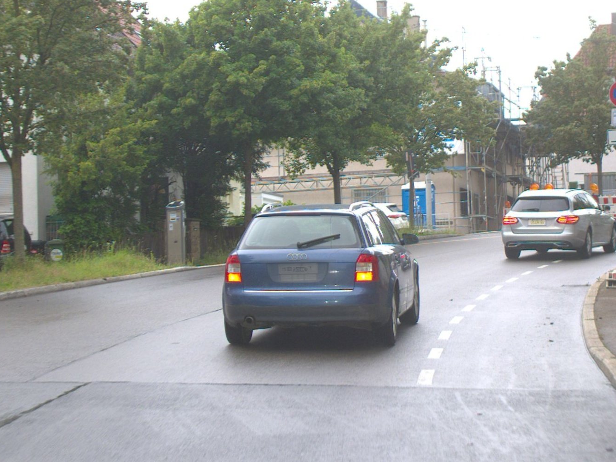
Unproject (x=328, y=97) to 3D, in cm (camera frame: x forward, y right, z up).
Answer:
(3950, 50, 330)

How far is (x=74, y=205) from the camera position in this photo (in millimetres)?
38941

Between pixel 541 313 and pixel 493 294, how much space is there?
140 inches

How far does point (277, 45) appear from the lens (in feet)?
128

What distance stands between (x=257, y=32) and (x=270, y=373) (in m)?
26.5

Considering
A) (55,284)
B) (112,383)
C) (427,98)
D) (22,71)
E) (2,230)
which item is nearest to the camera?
(112,383)

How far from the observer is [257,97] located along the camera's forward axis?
38.5 meters

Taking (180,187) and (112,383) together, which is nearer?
(112,383)

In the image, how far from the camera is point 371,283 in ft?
49.2

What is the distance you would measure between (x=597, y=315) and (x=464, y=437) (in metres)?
9.51

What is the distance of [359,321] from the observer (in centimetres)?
1488

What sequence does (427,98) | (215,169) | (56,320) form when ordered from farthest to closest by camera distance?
(427,98), (215,169), (56,320)

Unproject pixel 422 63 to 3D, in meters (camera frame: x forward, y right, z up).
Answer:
(48.25, 3.48, 5.07)

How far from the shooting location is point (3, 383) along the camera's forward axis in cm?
1284

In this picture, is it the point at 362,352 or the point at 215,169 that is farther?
the point at 215,169

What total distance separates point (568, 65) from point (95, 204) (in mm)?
34810

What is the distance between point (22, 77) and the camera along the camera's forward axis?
92.1ft

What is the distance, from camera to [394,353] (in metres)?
15.1

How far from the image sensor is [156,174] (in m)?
41.0

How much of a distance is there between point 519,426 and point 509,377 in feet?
8.94

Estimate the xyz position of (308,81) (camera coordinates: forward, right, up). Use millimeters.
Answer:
(39036, -3, 3668)

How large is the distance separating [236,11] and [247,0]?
1.28 feet

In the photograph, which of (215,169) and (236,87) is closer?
(236,87)
